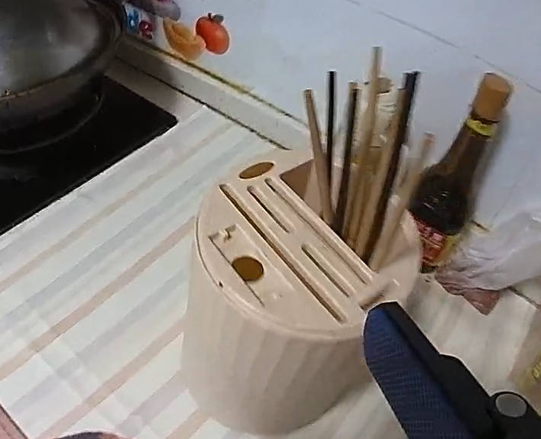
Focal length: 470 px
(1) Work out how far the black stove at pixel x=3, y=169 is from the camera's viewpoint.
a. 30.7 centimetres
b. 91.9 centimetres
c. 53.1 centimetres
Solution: c
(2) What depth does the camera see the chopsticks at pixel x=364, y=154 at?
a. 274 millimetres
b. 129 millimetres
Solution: a
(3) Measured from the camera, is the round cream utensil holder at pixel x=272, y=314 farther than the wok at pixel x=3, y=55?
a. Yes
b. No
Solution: b
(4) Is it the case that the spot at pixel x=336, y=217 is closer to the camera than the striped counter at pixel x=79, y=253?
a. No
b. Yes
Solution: b
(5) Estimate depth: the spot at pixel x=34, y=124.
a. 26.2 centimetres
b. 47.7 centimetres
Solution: b
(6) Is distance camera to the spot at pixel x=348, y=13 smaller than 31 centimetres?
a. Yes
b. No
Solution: b
